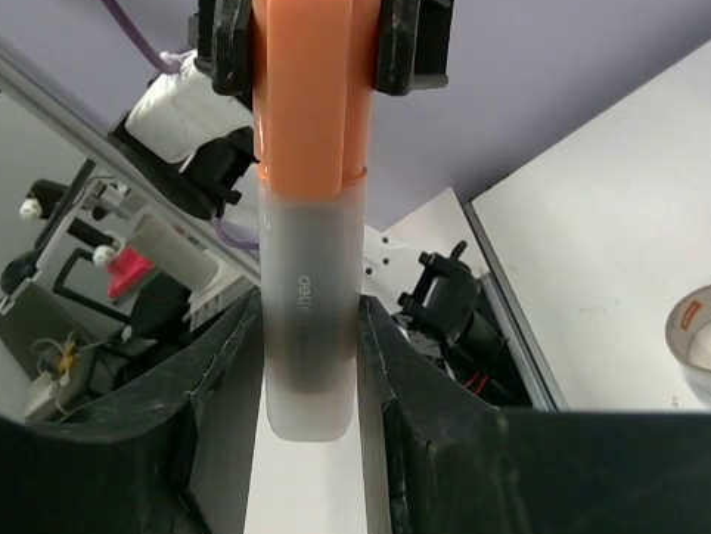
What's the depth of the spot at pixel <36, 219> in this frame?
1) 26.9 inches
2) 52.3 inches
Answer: 2) 52.3 inches
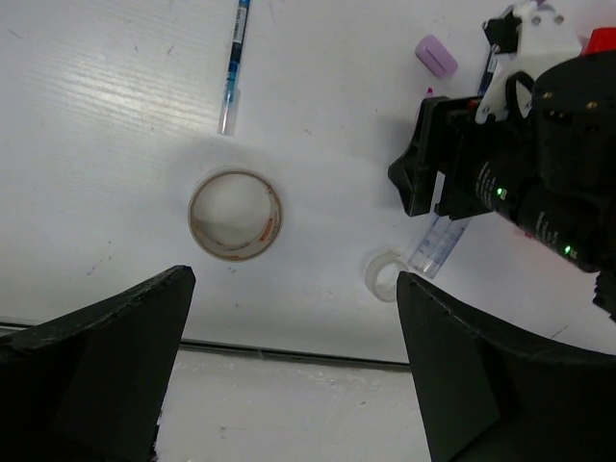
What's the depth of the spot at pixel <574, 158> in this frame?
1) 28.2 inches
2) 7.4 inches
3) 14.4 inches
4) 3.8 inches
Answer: 2) 7.4 inches
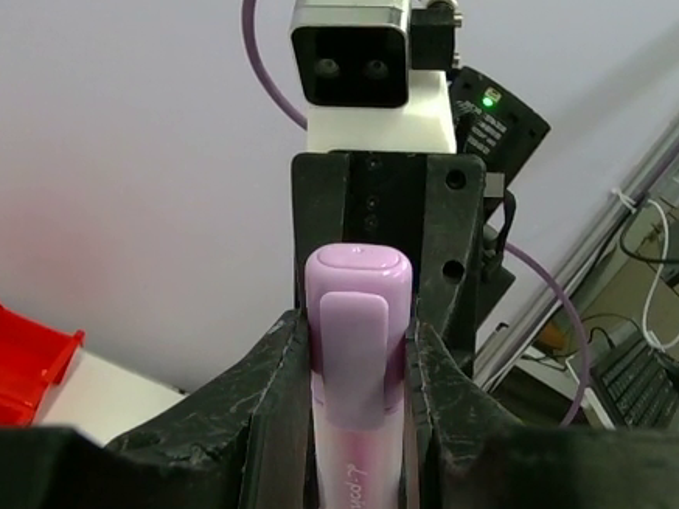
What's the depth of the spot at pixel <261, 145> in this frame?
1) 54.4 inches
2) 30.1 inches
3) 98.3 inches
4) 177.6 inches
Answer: 2) 30.1 inches
